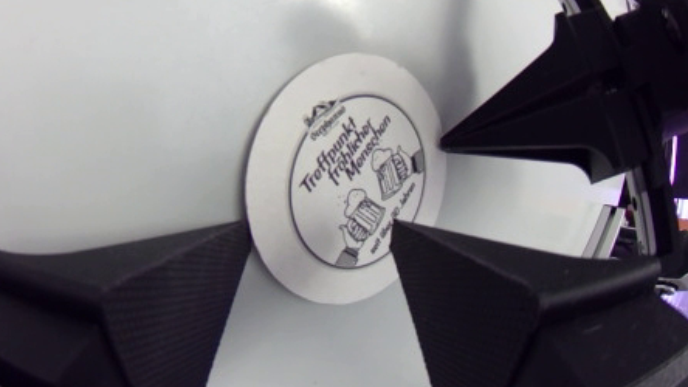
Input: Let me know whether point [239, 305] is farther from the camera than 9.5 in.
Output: no
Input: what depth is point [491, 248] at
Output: 3.0 in
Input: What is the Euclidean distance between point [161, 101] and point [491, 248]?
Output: 3.9 in
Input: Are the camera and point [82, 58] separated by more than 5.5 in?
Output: no
